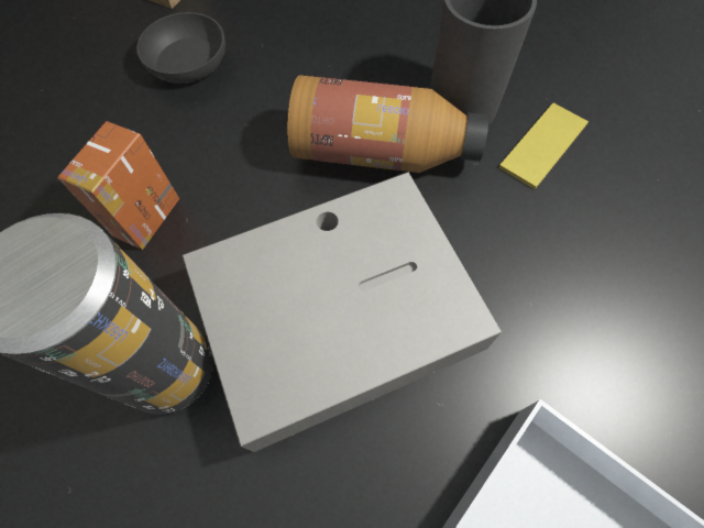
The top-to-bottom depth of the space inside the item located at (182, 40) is 1.7 centimeters.
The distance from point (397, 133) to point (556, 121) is 13.5 centimeters.
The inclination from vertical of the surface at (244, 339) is 90°.
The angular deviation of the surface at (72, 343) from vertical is 1°.
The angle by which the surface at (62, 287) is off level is 0°.
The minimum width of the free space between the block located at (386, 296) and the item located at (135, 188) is 4.5 centimeters.
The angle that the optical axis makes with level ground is 64°.
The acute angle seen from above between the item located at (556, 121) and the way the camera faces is 42°.
